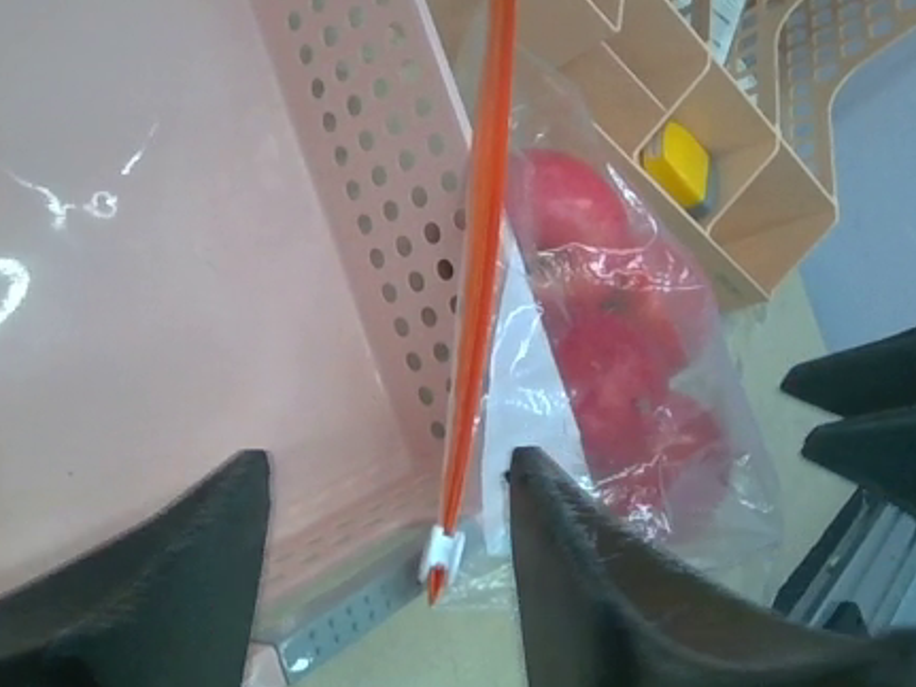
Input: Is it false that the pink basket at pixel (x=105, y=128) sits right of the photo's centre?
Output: Yes.
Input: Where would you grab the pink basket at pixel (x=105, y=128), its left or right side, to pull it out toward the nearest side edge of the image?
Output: Left.
